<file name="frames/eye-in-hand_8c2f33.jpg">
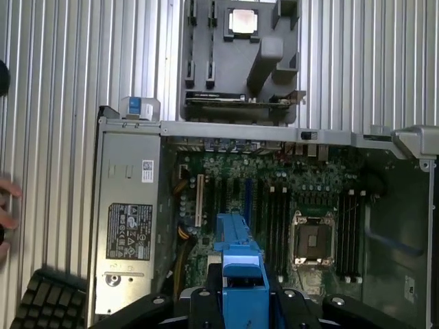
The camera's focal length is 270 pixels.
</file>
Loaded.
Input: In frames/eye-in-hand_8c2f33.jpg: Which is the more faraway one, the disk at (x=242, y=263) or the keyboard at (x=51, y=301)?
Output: the keyboard
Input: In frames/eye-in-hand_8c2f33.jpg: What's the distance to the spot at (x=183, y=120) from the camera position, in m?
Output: 0.478 meters
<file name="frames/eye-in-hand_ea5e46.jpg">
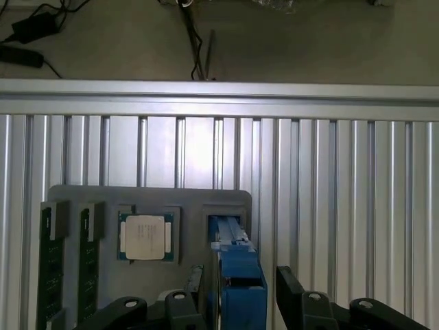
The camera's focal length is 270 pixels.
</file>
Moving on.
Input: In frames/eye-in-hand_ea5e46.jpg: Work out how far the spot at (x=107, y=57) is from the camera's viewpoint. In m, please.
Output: 1.123 meters
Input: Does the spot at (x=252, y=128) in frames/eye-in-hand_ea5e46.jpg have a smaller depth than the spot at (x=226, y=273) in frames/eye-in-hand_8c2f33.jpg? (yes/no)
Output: no
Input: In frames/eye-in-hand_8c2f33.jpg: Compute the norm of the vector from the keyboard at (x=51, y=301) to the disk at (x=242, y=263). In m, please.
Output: 0.461 meters
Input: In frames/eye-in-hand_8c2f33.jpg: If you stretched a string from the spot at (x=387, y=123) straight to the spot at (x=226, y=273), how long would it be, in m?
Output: 0.505 meters
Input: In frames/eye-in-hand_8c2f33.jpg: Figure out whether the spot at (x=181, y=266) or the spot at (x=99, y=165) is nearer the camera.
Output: the spot at (x=99, y=165)
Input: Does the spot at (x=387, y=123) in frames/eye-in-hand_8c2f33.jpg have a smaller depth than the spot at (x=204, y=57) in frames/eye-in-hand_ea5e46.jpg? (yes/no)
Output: yes
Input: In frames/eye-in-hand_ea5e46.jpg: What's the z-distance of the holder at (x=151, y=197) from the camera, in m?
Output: 0.270 meters
